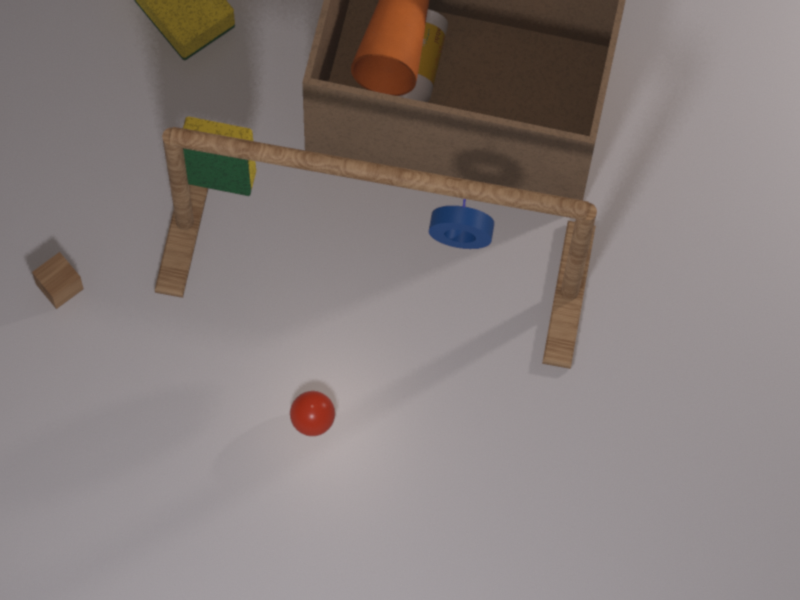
| measured depth of the block near (57, 280) | 2.71 metres. |
| estimated depth of the ball near (312, 413) | 2.66 metres. |
| the sponge near (217, 165) depth (from camera) | 2.61 metres. |
| point (311, 354) distance to camera | 2.73 metres. |
| depth to point (208, 181) | 2.65 metres. |
| point (270, 230) camera depth | 2.78 metres. |
| point (378, 72) camera depth | 2.78 metres. |
| point (172, 139) camera range | 2.55 metres. |
